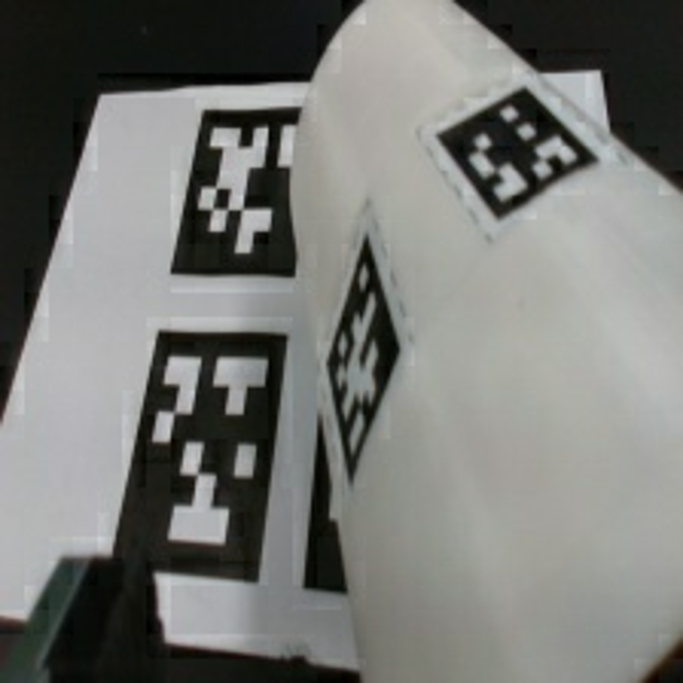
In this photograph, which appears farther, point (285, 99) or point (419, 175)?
point (285, 99)

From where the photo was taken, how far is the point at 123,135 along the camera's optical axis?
210 millimetres

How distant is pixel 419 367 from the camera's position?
77 millimetres

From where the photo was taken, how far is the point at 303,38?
0.709 feet

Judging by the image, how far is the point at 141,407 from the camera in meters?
0.165

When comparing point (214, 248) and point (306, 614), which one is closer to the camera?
point (306, 614)

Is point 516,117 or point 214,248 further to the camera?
point 214,248

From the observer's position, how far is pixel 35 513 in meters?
0.158

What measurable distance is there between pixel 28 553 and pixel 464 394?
14.9cm

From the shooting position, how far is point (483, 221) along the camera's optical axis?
0.079 m

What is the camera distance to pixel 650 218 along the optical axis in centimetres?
7.1

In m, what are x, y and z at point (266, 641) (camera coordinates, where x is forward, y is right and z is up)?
(0.135, -0.022, -0.048)

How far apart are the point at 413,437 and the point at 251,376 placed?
0.322 ft

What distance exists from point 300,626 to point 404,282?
0.076m

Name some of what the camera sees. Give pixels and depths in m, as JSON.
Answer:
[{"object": "white cone-shaped lamp shade", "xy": [489, 367], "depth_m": 0.068}, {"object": "marker board", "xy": [184, 275], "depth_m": 0.181}]

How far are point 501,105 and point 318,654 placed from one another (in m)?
0.092

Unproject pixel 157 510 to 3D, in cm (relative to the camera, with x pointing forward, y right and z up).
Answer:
(15.2, -6.0, -3.1)

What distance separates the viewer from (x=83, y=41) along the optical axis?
0.772ft
